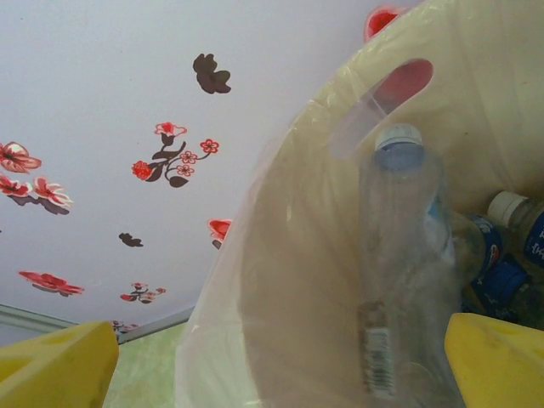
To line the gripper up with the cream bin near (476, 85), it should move 136 millimeters to the right and 52 millimeters up.
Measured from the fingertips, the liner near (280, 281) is 105 millimeters away.
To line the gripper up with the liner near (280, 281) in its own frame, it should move 2 millimeters to the right and 52 millimeters down.
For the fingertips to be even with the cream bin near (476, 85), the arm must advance 169 millimeters.
